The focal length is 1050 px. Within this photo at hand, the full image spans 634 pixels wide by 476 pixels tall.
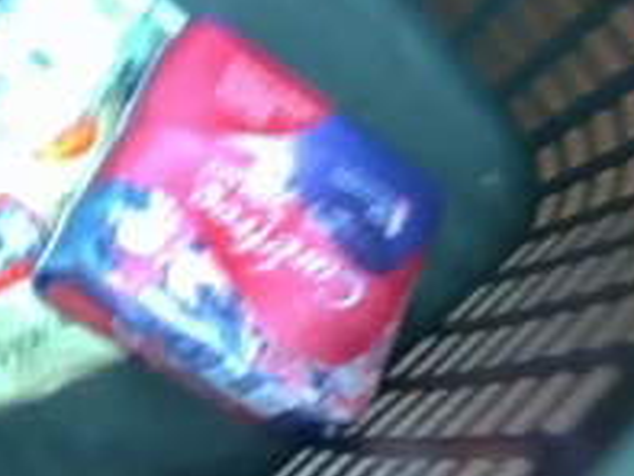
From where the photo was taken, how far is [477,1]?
476mm

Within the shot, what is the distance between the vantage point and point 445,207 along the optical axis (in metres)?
0.503

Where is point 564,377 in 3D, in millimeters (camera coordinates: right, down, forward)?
(69, 39, 288)

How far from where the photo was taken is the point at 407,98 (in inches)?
20.30

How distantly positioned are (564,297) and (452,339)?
3.24 inches

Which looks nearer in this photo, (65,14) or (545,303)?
(545,303)

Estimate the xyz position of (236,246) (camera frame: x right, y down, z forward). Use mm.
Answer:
(-28, 3, 393)

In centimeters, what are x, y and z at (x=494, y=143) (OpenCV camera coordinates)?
(8.9, -4.7, 51.5)

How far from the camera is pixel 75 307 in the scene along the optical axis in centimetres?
39.2

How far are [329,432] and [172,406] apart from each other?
72mm

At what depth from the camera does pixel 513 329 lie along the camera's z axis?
0.375 m

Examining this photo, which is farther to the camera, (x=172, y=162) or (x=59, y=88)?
(x=59, y=88)

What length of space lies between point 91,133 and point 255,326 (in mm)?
115

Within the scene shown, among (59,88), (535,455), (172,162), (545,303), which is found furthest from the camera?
(59,88)

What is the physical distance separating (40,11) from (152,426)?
17.4 cm

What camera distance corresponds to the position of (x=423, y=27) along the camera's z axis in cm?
51.8

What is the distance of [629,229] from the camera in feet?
1.198

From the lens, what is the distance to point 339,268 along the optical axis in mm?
412

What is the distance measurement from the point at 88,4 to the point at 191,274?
0.139 meters

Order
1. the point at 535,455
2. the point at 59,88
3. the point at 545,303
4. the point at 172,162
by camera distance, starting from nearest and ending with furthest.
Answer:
the point at 535,455
the point at 545,303
the point at 172,162
the point at 59,88

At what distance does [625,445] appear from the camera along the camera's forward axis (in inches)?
8.88

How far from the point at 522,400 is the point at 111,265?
0.500ft
